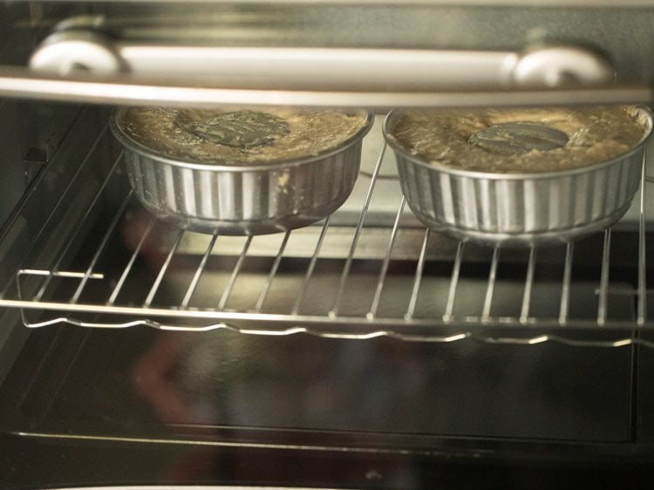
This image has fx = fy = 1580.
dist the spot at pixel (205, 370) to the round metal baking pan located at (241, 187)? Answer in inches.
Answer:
roughly 6.4 inches
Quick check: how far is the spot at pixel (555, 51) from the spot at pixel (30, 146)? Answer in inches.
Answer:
roughly 16.3 inches
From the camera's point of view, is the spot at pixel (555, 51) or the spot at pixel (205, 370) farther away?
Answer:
the spot at pixel (205, 370)
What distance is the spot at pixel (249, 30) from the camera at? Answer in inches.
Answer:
roughly 37.4 inches
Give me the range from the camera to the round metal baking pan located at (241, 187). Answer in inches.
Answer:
roughly 42.9 inches
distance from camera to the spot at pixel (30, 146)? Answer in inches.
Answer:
roughly 44.9 inches
